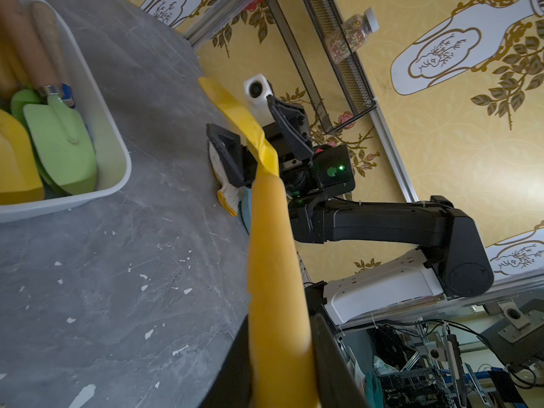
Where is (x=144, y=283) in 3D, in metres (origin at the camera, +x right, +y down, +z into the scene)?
(-0.171, 0.099, 0.314)

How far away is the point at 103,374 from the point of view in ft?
0.800

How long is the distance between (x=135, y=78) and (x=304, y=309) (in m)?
0.522

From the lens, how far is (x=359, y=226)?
0.365 meters

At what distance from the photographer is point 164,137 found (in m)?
0.449

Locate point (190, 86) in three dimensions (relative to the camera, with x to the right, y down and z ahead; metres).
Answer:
(-0.215, -0.293, 0.604)

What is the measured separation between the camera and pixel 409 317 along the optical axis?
2.475 ft

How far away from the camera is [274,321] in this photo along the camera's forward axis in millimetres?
76

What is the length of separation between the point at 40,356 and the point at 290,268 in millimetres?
267

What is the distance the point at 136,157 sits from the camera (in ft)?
1.232

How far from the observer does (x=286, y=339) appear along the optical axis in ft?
0.239

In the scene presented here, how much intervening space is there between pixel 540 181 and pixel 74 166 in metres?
0.968

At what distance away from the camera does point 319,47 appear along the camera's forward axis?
24.96 inches

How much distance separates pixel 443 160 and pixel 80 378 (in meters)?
0.821

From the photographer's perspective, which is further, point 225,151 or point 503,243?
point 503,243

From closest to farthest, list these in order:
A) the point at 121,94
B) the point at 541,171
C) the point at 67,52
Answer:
the point at 67,52
the point at 121,94
the point at 541,171

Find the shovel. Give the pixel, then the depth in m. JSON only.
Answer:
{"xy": [276, 283], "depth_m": 0.085}

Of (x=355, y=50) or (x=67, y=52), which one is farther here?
(x=355, y=50)
